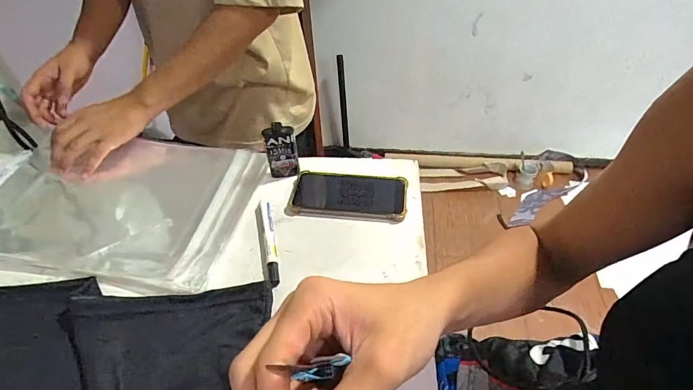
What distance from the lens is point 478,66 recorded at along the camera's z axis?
5.369 feet

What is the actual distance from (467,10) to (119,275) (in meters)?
1.394

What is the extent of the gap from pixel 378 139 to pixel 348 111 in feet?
0.680

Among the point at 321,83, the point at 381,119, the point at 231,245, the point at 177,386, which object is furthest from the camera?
the point at 381,119

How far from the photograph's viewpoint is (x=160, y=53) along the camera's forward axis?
987 mm

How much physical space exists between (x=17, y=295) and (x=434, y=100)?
158.7 centimetres

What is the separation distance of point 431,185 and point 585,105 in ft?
2.454

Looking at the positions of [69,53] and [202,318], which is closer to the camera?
[202,318]

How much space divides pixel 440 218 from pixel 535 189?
18.32 inches

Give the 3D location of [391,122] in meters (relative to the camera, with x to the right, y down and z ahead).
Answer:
(0.209, -0.340, 1.834)

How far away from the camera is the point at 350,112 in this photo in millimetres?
1787

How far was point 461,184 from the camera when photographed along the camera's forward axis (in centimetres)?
180.6

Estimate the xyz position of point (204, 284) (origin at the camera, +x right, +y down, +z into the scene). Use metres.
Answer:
(-0.170, 0.107, 0.470)

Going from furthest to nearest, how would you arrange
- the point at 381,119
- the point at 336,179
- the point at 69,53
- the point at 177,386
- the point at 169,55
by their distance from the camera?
the point at 381,119
the point at 169,55
the point at 69,53
the point at 336,179
the point at 177,386

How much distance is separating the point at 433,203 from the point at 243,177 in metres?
1.283

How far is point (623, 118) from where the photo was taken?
1.712 metres

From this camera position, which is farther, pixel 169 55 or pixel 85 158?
pixel 169 55

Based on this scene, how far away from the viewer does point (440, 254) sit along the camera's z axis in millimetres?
1582

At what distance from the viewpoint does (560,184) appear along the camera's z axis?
1768 mm

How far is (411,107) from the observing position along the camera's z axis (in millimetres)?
1774

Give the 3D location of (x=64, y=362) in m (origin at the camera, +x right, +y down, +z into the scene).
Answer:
(-0.293, 0.174, 0.407)

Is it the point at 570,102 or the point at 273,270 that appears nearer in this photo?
the point at 273,270

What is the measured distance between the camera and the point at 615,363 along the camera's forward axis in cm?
34.7
